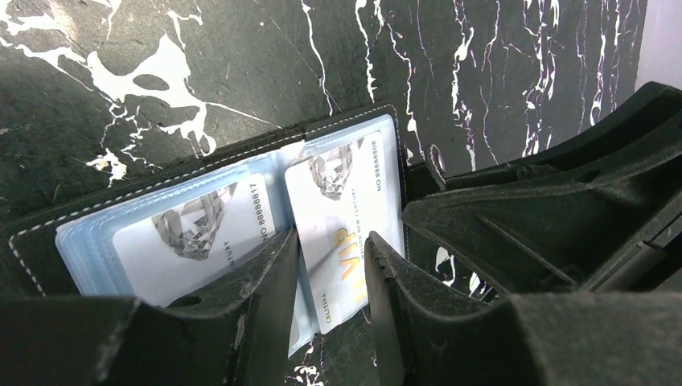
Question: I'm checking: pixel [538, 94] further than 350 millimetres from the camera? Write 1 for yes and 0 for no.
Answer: 0

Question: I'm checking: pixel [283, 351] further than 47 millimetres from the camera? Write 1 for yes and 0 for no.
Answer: 1

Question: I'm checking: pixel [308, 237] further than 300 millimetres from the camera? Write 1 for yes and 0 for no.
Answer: 0

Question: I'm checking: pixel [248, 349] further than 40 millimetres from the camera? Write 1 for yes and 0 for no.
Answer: 1

